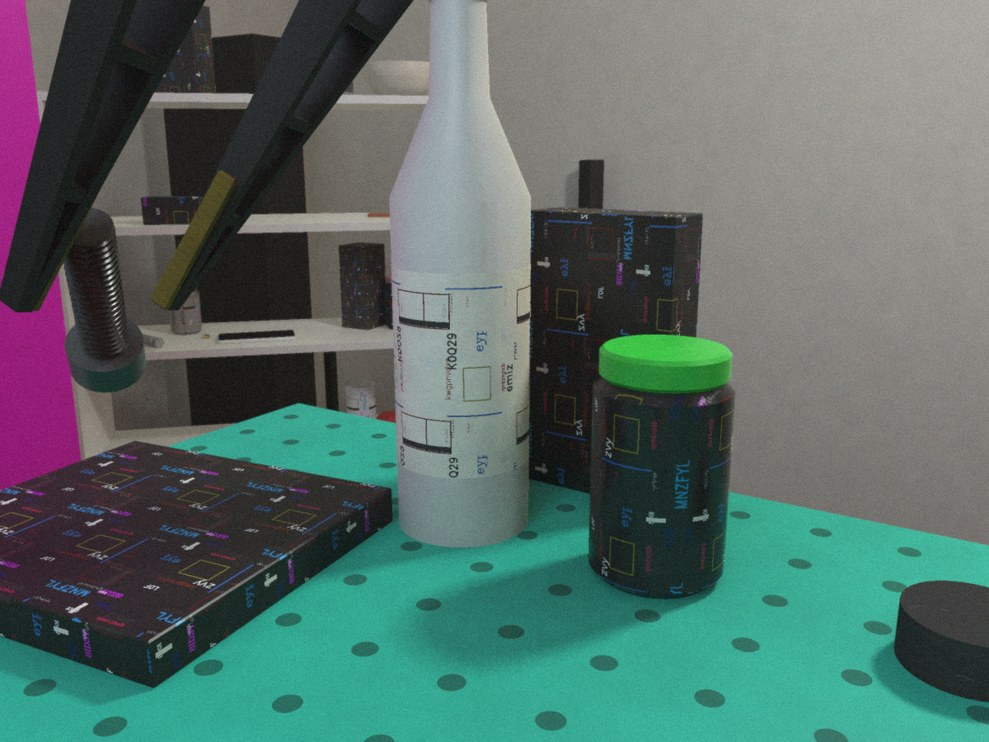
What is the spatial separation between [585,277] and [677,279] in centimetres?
5.6

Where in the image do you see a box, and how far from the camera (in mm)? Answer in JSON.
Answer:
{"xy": [166, 552], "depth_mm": 429}

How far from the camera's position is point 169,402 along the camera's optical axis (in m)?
3.254

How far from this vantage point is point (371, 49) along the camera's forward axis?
0.239m

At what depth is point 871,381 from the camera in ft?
8.775

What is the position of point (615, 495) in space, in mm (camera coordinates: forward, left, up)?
(420, -57, -59)

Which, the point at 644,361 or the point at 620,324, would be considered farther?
the point at 620,324

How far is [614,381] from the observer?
41.3 centimetres

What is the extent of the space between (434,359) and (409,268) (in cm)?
4.9

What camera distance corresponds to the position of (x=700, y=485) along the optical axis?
41.0 centimetres

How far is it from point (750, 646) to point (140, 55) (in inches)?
13.19

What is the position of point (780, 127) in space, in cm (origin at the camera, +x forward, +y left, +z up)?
(266.6, -86.0, 73.4)

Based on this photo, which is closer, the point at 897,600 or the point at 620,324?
the point at 897,600

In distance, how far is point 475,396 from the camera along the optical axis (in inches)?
18.26

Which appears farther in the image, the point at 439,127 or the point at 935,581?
the point at 439,127

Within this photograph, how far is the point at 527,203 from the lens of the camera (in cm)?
46.4

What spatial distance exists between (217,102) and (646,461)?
5.040 feet

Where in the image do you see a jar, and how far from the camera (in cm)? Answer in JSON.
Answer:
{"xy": [660, 464], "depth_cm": 40.5}

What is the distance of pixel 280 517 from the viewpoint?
47.0 centimetres
